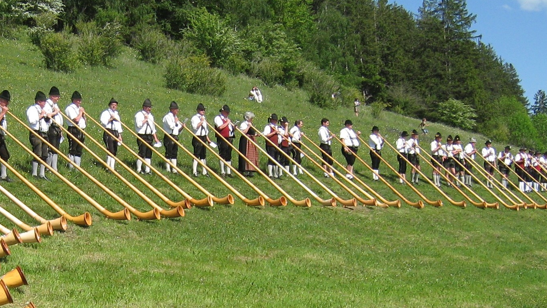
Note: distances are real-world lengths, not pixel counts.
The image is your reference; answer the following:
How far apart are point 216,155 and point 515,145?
6167 cm

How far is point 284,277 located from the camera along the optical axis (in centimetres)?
1161

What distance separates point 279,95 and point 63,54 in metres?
16.8

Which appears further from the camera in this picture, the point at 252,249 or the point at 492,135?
the point at 492,135

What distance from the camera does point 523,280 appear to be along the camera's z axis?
592 inches

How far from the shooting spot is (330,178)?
1018 inches

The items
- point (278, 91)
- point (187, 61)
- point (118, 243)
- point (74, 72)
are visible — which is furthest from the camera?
point (278, 91)

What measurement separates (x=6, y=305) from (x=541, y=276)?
1100 centimetres

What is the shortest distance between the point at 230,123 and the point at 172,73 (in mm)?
15023

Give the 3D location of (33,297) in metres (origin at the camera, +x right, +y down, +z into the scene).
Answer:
(-2.58, 1.55, 8.36)

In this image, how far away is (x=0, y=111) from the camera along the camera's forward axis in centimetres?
1634

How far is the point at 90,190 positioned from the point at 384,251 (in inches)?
251

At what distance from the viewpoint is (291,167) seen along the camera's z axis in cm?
2591

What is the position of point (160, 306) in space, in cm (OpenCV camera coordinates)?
(-125, 168, 880)

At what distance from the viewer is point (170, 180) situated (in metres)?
20.0

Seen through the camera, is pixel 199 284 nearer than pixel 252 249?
Yes

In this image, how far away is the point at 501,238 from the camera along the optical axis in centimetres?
2049

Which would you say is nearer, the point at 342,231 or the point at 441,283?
the point at 441,283

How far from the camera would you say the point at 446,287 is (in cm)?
1299

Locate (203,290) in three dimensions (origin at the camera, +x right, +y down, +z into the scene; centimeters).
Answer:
(-88, 169, 995)

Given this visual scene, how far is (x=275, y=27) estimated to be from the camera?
72.9m

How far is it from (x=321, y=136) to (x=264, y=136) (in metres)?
4.27

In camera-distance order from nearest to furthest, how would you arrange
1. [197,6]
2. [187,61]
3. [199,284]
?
[199,284], [187,61], [197,6]
